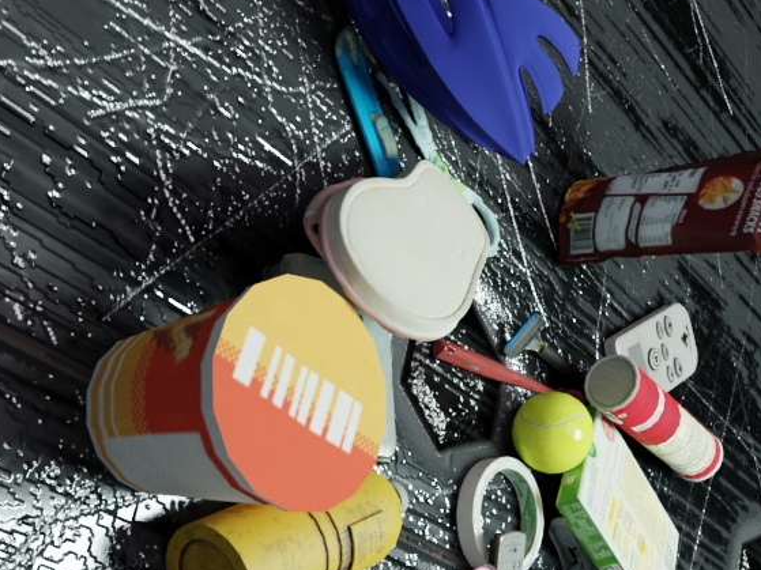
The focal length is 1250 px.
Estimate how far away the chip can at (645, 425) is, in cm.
112.6
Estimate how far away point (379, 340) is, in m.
0.78
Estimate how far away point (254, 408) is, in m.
0.63
